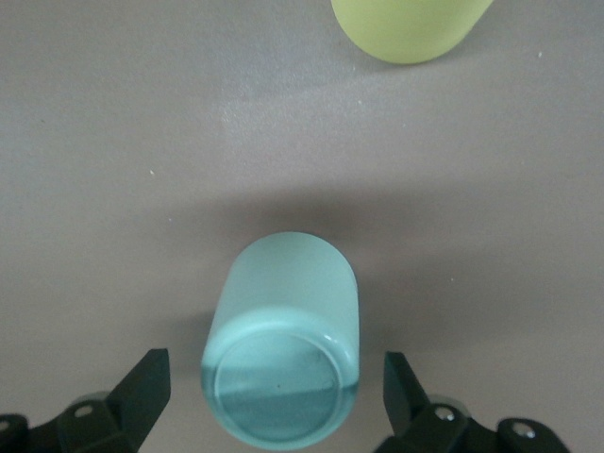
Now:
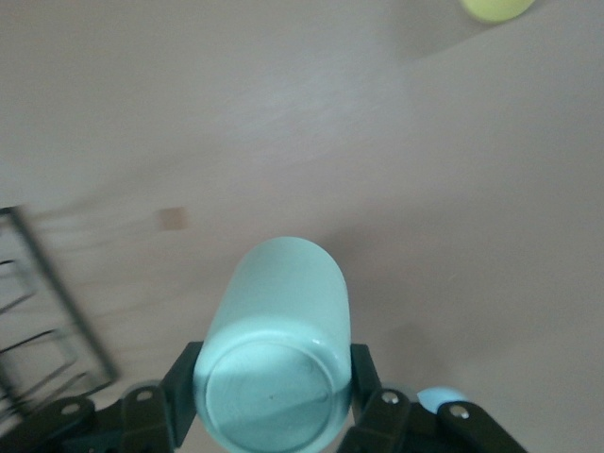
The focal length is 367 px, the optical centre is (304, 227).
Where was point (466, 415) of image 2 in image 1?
on the gripper
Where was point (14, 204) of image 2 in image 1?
out of view
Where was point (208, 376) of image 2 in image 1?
moved
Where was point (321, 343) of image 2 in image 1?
moved
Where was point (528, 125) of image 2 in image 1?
[420, 258]
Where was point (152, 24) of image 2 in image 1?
out of view
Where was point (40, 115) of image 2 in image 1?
out of view
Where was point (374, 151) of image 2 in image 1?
[147, 246]
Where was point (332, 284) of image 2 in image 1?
moved
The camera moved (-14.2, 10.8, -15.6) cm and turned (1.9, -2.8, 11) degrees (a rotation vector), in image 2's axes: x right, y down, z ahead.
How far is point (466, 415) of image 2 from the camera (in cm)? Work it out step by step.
In image 1: it moves with the camera, so can't triangulate
Estimated depth ≈ 10.2 cm
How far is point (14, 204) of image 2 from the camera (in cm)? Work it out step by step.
In image 1: out of view, so can't triangulate
Estimated depth ≈ 39.0 cm
